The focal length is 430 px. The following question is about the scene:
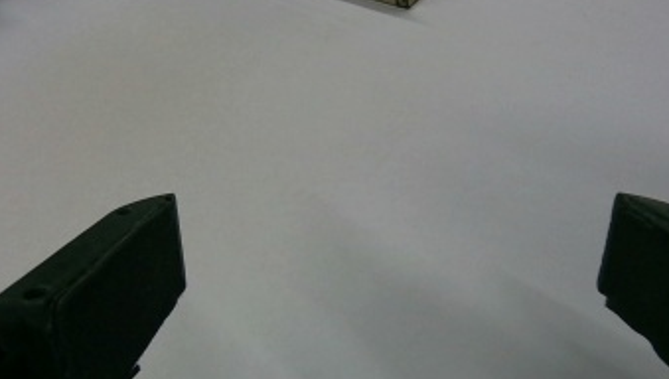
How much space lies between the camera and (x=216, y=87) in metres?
0.216

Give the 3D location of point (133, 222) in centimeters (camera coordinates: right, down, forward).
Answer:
(-3.5, 0.6, 7.7)

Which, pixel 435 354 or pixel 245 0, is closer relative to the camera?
pixel 435 354

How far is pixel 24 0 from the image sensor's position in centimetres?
34.8

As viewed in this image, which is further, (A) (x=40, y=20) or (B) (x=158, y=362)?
(A) (x=40, y=20)

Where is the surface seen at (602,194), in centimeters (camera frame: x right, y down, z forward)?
(8.7, 0.2, 13.5)

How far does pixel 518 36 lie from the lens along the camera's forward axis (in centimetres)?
18.9

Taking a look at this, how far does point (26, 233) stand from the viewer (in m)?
0.184

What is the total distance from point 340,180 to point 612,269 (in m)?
0.097

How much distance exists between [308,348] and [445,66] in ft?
0.430

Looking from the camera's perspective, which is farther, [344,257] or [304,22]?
[304,22]

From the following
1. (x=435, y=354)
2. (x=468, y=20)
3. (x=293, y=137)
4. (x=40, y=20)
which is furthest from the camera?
(x=40, y=20)

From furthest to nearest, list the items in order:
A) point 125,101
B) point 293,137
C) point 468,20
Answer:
1. point 125,101
2. point 468,20
3. point 293,137

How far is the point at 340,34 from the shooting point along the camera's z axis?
0.220 m

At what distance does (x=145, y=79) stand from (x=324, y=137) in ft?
0.397

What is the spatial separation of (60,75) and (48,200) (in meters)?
0.104

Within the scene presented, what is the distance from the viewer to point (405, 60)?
0.196 m

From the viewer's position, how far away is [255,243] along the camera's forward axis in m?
0.155

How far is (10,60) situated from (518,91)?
315mm

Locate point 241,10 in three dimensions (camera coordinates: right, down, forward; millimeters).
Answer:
(-56, -108, 258)

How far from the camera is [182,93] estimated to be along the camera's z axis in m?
0.219

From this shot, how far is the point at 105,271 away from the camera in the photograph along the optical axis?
0.219 feet

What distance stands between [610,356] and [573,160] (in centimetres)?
6.5
